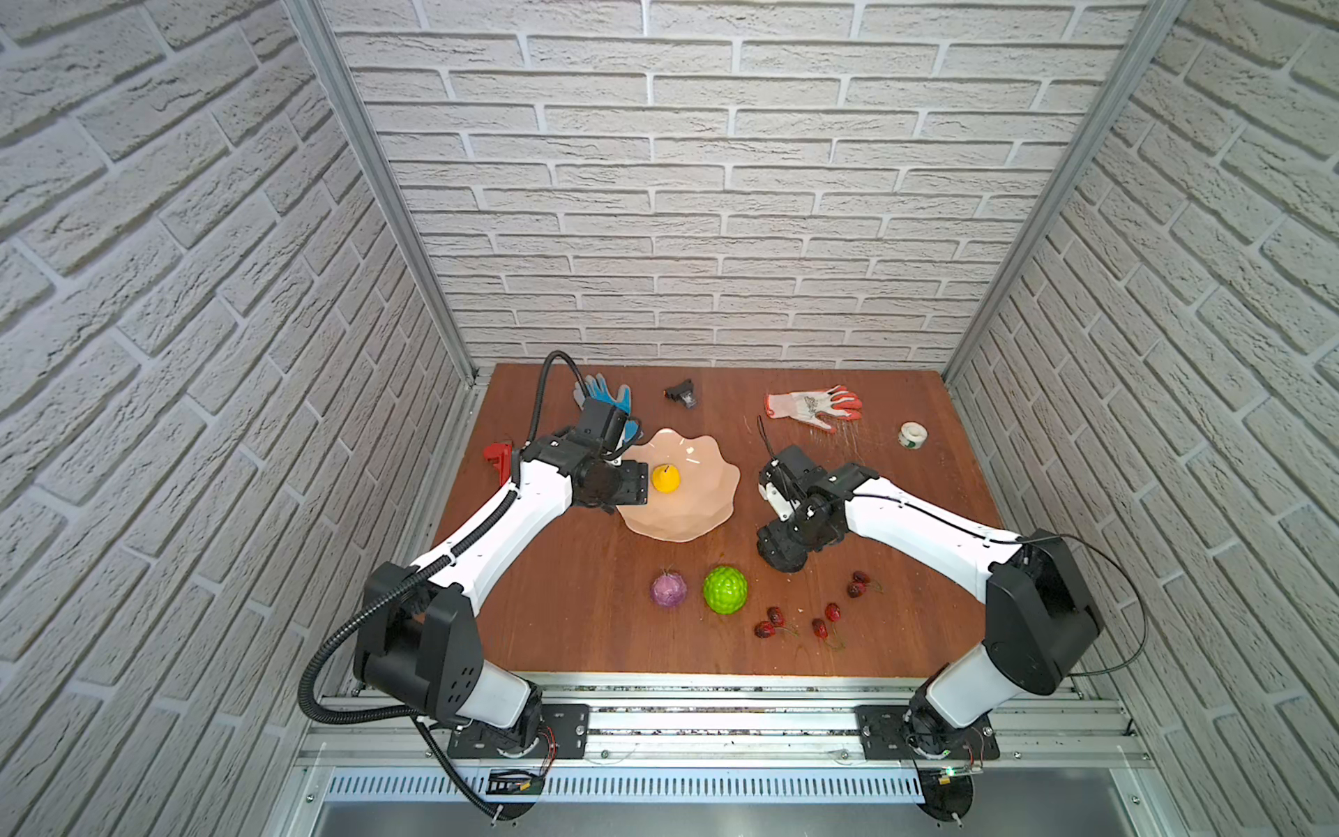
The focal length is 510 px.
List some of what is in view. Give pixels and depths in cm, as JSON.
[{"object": "green bumpy fake fruit", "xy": [725, 589], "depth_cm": 83.2}, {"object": "fake cherry pair", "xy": [859, 580], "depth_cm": 89.6}, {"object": "red white work glove", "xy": [808, 407], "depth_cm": 117.9}, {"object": "white tape roll", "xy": [911, 434], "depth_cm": 111.0}, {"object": "aluminium rail frame", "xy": [645, 755], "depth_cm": 74.3}]
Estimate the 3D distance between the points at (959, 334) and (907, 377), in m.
0.150
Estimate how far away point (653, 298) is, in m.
1.126
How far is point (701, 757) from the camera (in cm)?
74.6
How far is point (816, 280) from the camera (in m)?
1.099
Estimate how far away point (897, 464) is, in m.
1.090
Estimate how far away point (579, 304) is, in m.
1.137
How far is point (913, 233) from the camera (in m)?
1.012
